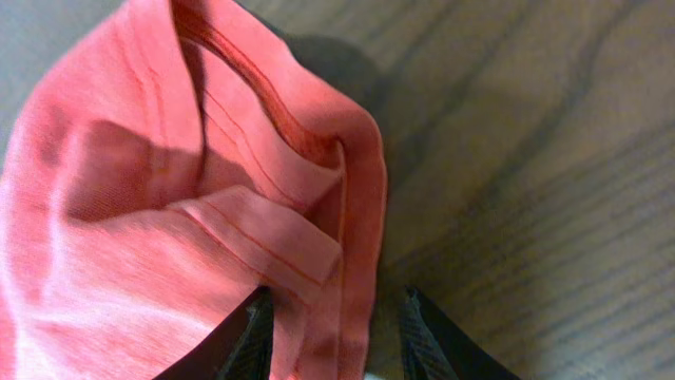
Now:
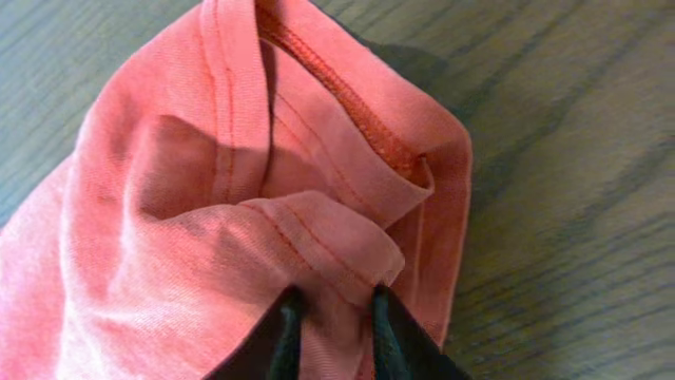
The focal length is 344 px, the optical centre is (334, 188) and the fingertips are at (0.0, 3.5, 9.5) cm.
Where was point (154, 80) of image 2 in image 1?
[81, 87]
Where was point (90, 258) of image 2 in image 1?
[23, 265]
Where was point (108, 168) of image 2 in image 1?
[39, 177]
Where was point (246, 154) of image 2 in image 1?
[179, 153]
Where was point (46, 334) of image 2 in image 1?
out of view
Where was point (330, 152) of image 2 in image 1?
[252, 145]
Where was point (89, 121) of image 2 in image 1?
[18, 132]
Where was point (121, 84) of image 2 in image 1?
[47, 94]
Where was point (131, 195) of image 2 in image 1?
[61, 202]
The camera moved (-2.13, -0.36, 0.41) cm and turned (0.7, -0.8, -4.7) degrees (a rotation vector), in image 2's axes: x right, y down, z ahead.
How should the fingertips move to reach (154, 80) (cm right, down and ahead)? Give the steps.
Match in image 1: (81, 87)
Lens distortion: small
Corrected for the turn = (81, 87) rotated by (-0.7, 0.8, 4.7) degrees = (98, 73)
Shift in x = 98 − 154 = -56 px
Pixels from centre = 98 − 334 = -236 px
Depth = (focal length × move right − pixels from centre × move ahead) ÷ shift = (344 × (-2.13) − (-236) × 0.41) ÷ (-56) = (-732.72 − (-96.76)) ÷ (-56) = -635.96 ÷ (-56) = 11.4 cm
Right of the camera = (x − centre x) × depth ÷ focal length = (154 − 334) × 11.4 ÷ 344 = -6.0 cm
Down from the camera = (y − centre y) × depth ÷ focal length = (80 − 188) × 11.4 ÷ 344 = -3.6 cm
Offset = (right, down, depth) − fingertips = (-6.0, -3.6, 11.4) − (0.0, 3.5, 9.5) = (-6.0, -7.1, 1.9) cm
Would closing now pinch that exact spot? no
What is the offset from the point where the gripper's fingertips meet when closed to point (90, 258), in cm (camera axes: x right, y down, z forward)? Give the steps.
Match in image 1: (23, 265)
Lens distortion: small
Corrected for the turn = (23, 265) rotated by (-0.7, 0.8, 4.7) degrees = (26, 243)
Shift in x = 26 − 90 = -64 px
Pixels from centre = 26 − 334 = -308 px
Depth = (focal length × move right − pixels from centre × move ahead) ÷ shift = (344 × (-2.13) − (-308) × 0.41) ÷ (-64) = (-732.72 − (-126.28)) ÷ (-64) = -606.44 ÷ (-64) = 9.5 cm
Right of the camera = (x − centre x) × depth ÷ focal length = (90 − 334) × 9.5 ÷ 344 = -6.7 cm
Down from the camera = (y − centre y) × depth ÷ focal length = (258 − 188) × 9.5 ÷ 344 = 1.9 cm
Offset = (right, down, depth) − fingertips = (-6.7, 1.9, 9.5) − (0.0, 3.5, 9.5) = (-6.7, -1.6, 0.0) cm
Would closing now pinch that exact spot? no
